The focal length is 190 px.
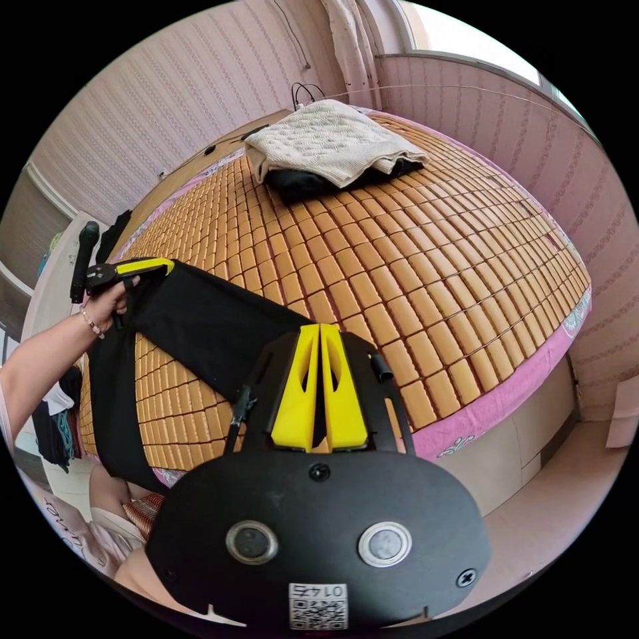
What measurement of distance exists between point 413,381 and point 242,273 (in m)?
0.299

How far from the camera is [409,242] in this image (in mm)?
237

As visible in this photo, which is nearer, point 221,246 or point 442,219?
point 442,219

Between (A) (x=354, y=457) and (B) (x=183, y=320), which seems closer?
(A) (x=354, y=457)

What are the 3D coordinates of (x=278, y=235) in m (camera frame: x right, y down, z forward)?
(-0.074, -0.157, 0.301)

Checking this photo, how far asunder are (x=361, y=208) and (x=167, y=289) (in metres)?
0.444

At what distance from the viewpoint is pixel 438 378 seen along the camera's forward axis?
0.173 m

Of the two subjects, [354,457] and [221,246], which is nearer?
[354,457]

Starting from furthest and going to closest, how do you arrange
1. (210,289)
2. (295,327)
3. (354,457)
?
(210,289) → (295,327) → (354,457)

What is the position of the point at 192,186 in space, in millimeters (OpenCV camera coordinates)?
(-599, -645, 601)

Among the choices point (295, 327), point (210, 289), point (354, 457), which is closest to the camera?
point (354, 457)

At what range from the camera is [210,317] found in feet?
0.907

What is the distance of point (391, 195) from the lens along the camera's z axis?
0.278 meters

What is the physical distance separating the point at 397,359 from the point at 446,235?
0.684ft

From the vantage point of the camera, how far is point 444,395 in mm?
166

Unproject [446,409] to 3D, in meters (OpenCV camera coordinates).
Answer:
(0.136, 0.091, 0.160)

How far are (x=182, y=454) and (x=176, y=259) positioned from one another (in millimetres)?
451

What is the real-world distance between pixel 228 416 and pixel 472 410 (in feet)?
1.011

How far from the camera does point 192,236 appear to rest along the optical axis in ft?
1.318

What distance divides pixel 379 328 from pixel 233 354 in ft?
0.648

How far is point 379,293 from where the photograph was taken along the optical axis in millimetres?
223

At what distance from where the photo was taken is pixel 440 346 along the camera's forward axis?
0.184 metres

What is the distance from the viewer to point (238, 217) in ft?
1.187
